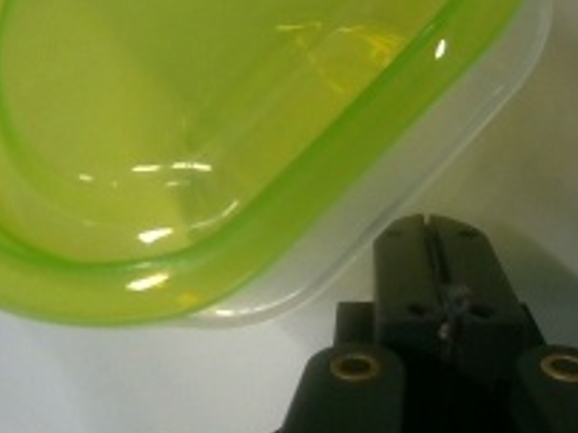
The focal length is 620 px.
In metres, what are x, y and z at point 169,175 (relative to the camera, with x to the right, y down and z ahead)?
(-0.028, -0.010, 0.154)

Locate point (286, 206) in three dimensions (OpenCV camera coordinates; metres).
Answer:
(0.000, -0.002, 0.123)

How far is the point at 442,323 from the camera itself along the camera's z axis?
0.076m

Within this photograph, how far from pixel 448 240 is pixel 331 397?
0.123ft

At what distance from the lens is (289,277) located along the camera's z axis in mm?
124

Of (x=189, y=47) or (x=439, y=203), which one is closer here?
(x=439, y=203)

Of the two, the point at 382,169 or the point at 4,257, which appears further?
the point at 4,257

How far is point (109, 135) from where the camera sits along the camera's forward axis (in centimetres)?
17.3

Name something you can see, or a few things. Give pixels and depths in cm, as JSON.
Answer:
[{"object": "tub", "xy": [192, 101], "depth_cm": 16.5}]

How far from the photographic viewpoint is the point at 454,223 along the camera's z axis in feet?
0.380

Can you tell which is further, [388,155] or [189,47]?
[189,47]

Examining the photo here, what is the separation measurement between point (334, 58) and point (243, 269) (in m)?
0.056

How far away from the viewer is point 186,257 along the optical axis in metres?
0.131

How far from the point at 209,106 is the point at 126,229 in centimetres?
3.7

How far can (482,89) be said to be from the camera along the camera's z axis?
0.392ft

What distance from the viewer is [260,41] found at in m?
0.163

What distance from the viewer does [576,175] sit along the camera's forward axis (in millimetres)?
117

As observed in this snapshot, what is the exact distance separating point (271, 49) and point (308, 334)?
0.255 ft
